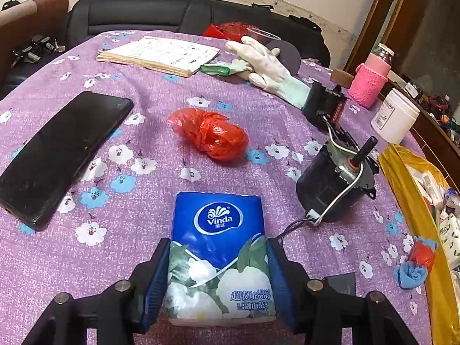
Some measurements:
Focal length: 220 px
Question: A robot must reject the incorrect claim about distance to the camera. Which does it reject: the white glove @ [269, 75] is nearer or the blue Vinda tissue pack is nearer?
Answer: The white glove is nearer

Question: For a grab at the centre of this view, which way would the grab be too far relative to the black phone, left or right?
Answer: Right

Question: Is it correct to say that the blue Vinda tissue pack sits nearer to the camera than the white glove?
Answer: Yes

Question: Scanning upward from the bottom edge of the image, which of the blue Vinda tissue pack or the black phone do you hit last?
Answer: The black phone

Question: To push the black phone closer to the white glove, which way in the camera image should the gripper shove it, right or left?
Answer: Right

